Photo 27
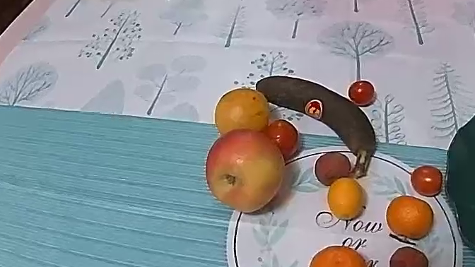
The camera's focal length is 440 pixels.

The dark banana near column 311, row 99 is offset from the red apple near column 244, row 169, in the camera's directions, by 0.06 m to the right, 0.07 m up and 0.09 m forward.
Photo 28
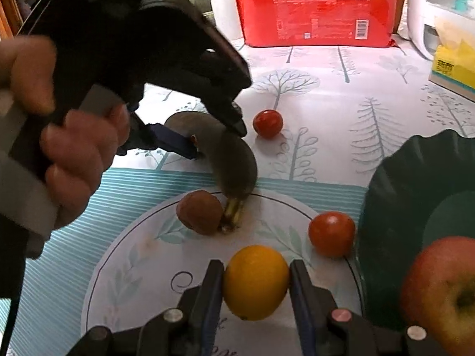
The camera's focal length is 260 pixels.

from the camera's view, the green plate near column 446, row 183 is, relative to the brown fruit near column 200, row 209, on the right.
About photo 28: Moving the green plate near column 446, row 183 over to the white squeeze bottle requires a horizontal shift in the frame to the left.
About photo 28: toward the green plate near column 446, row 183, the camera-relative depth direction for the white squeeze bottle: closer
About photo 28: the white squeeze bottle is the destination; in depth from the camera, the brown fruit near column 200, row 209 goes farther
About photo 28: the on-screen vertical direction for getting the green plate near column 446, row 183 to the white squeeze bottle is up
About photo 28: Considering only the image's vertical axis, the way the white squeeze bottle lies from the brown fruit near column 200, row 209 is up.
